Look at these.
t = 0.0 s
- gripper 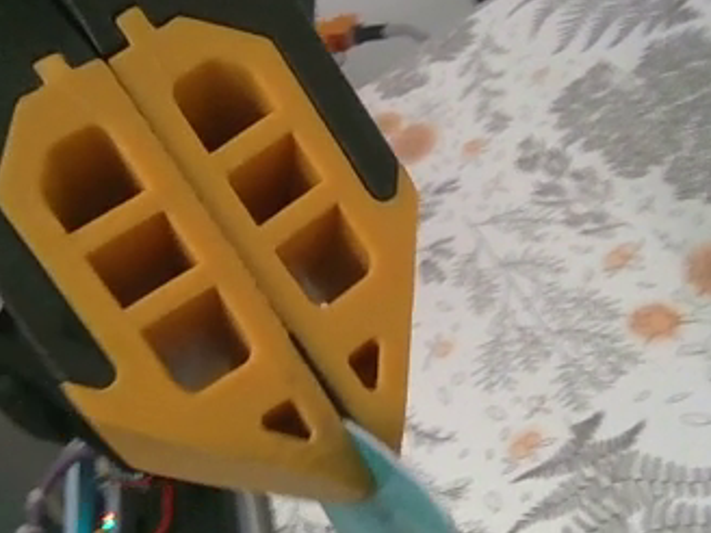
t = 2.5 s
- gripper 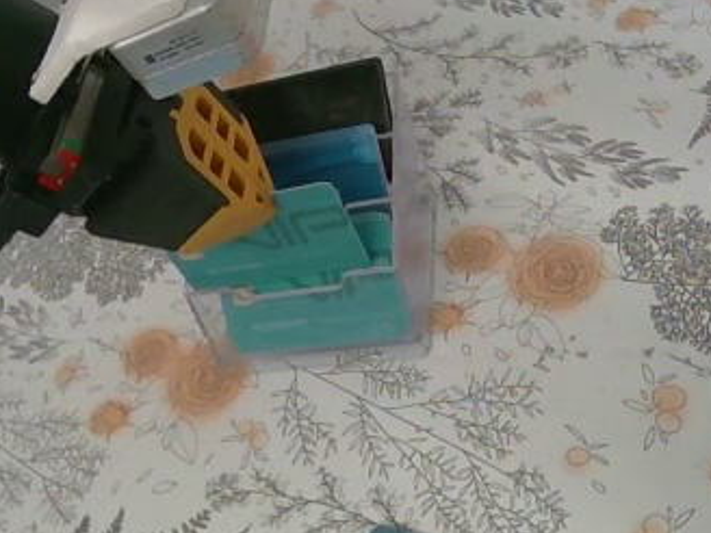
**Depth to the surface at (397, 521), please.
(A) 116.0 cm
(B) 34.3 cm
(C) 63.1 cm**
B

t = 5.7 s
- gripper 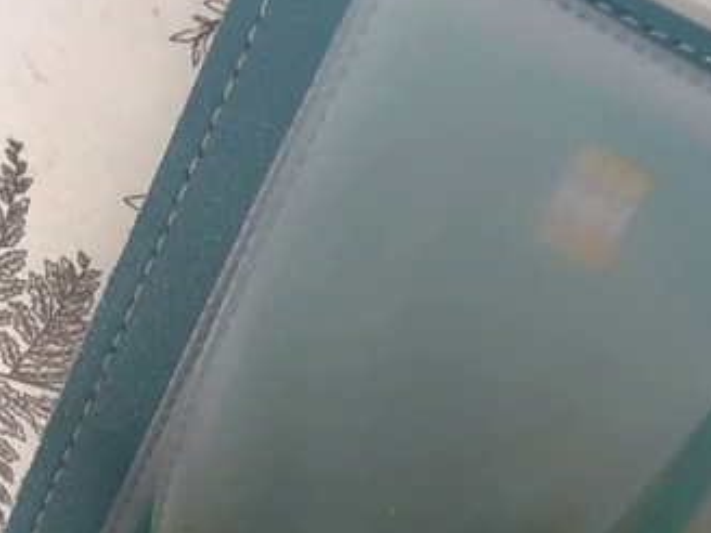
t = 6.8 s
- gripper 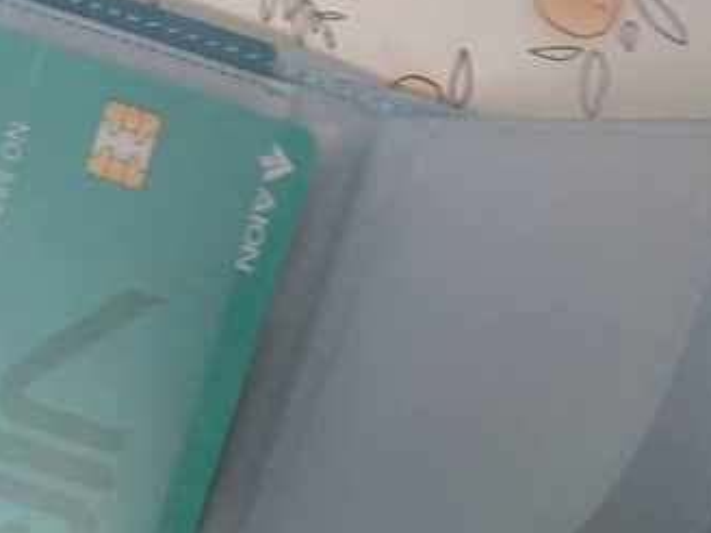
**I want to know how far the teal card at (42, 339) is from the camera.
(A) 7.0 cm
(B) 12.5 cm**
B

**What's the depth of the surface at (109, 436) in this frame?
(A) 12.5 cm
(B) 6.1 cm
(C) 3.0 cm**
A

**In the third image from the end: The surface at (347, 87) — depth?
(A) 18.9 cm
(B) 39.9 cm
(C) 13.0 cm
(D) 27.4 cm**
B

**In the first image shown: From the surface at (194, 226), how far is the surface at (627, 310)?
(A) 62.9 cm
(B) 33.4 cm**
B

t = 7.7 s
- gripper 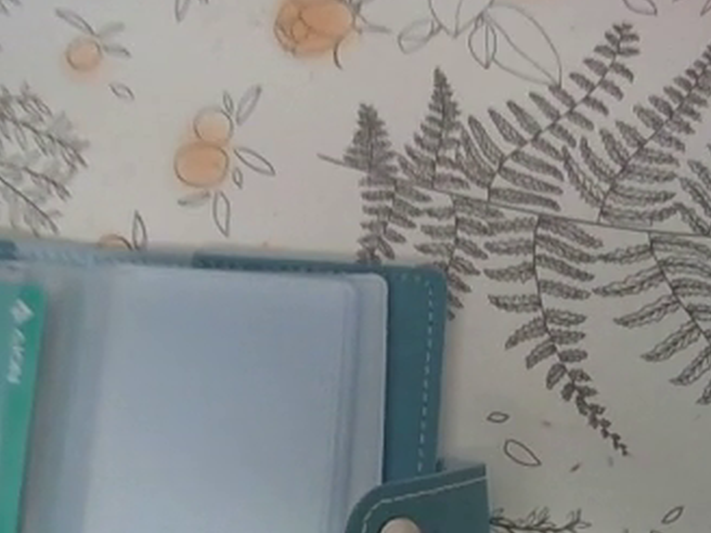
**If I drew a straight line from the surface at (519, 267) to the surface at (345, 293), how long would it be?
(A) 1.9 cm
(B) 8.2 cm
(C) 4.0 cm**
C

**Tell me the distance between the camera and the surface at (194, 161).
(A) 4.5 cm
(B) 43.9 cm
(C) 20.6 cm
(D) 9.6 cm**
C

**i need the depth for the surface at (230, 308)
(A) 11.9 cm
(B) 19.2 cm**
B

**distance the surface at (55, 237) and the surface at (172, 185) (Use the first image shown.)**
1.5 cm

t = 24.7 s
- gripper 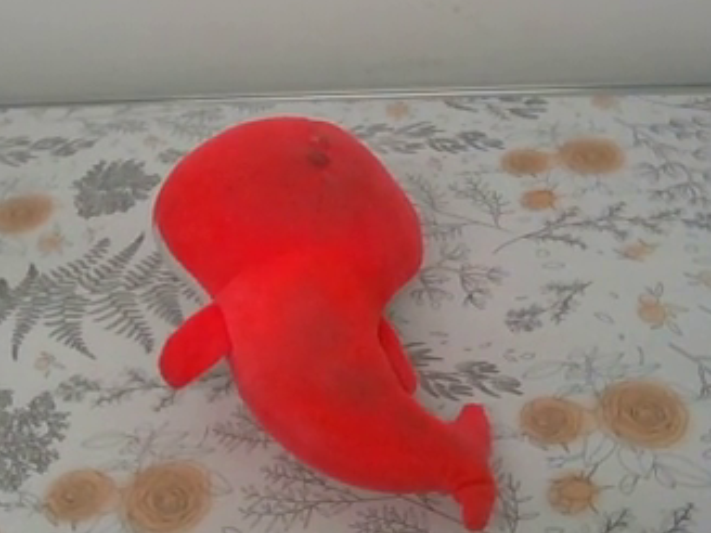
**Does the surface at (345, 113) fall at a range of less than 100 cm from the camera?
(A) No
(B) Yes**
B

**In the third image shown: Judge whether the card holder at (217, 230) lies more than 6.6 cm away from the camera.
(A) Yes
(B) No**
A

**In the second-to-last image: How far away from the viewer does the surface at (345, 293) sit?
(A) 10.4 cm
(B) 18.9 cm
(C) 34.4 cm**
B

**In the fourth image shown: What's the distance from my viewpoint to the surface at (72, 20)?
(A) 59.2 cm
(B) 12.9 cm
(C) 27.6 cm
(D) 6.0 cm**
B

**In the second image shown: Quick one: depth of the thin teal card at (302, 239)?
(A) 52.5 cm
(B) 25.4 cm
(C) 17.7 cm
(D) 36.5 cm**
D

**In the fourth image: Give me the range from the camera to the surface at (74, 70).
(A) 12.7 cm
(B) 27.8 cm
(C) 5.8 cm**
A

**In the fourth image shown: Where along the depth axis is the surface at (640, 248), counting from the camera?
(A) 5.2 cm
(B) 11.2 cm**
B

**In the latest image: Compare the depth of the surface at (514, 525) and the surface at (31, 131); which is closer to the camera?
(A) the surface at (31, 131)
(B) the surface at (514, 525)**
B

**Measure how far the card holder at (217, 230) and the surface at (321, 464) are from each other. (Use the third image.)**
2.8 cm

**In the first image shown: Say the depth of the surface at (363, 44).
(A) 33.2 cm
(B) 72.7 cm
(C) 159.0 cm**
B

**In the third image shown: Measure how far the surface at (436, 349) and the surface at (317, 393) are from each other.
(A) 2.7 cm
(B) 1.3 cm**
B

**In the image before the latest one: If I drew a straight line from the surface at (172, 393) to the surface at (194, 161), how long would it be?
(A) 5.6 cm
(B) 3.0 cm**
A

